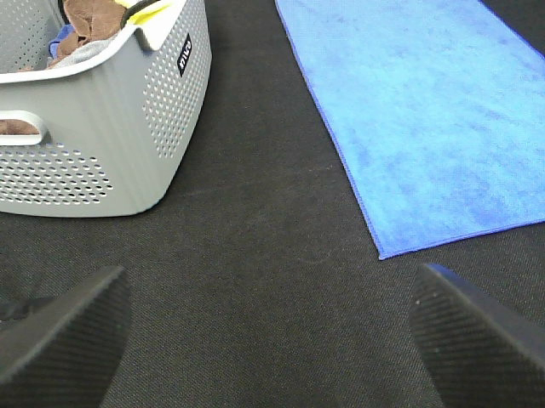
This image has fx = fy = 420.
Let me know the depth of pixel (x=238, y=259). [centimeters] 40.3 cm.
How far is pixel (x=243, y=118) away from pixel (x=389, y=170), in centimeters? 19.3 cm.
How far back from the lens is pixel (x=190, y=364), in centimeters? 34.2 cm.
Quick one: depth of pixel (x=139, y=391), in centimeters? 33.0 cm.
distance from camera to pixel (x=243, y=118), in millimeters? 537 mm.
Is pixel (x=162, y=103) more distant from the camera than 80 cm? No.
